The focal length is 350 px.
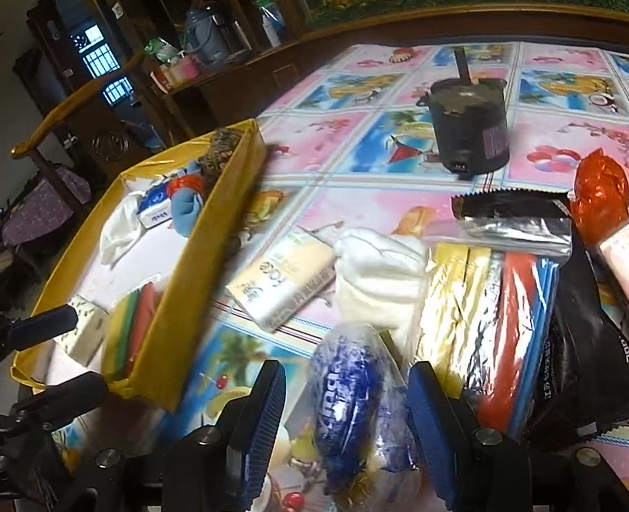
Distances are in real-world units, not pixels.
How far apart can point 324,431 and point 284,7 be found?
1646 mm

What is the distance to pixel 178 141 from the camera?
210.5 cm

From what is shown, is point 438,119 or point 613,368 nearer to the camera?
point 613,368

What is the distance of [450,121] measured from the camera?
0.22m

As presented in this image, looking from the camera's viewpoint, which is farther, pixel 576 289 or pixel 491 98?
pixel 491 98

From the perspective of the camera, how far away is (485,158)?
0.23m

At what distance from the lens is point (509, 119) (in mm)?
279

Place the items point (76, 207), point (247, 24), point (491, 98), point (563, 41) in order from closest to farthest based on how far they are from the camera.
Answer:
point (491, 98) < point (563, 41) < point (76, 207) < point (247, 24)

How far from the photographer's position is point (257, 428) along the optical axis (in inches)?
3.18

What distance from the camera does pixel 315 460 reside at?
143mm

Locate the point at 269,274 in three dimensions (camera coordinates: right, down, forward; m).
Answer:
(-0.028, 0.012, 0.217)

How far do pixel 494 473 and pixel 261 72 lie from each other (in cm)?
166.0

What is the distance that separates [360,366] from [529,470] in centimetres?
7.4

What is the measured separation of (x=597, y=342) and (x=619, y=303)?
5.7 cm

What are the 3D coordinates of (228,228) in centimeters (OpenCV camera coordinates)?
(-7.3, -2.3, 29.0)

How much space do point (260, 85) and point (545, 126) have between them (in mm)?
1465

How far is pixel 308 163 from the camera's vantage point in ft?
1.14

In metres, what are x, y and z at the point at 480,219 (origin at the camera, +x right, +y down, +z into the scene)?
(0.076, -0.017, 0.146)

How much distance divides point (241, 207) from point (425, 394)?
0.867 feet

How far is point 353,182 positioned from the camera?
0.29 m

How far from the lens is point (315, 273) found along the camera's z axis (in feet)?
0.68

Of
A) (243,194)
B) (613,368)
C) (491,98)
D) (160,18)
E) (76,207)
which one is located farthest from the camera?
(160,18)

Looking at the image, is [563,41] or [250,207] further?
[563,41]
